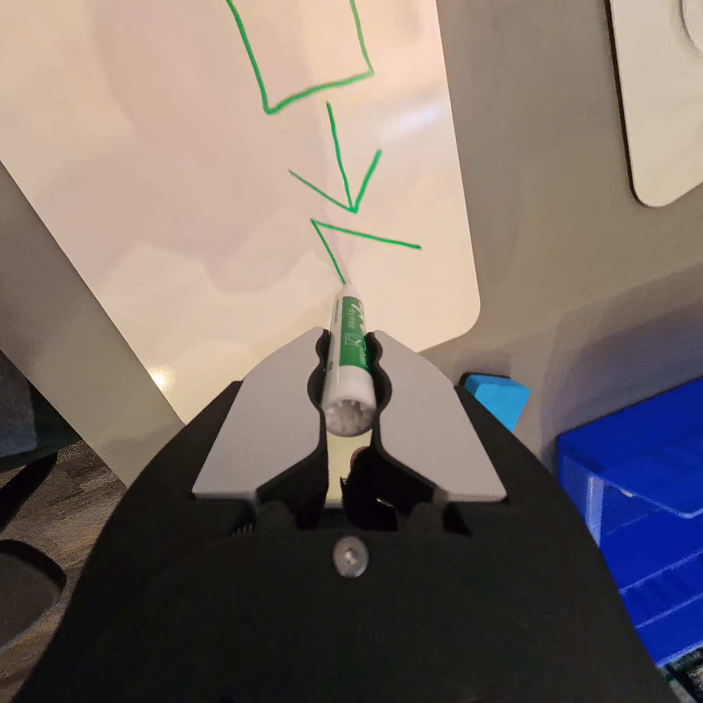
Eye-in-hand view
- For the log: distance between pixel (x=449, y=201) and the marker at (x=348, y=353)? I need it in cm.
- ~14cm.
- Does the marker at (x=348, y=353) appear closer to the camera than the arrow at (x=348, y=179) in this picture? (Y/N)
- Y.
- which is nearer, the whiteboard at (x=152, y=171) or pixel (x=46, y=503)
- The whiteboard at (x=152, y=171).
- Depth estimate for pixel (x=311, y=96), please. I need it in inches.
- ~6in.
